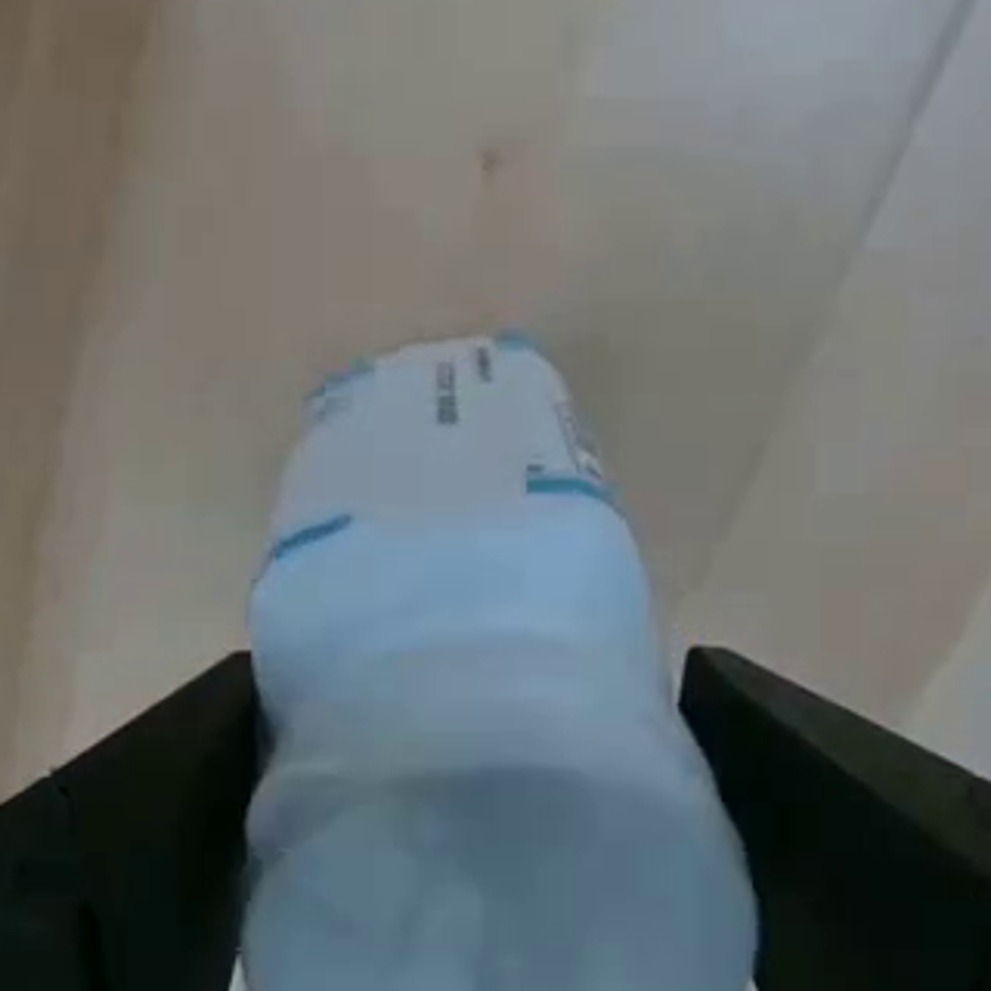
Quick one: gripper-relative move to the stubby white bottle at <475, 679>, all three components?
0.1 in to the left, then 0.7 in up, then 1.1 in back
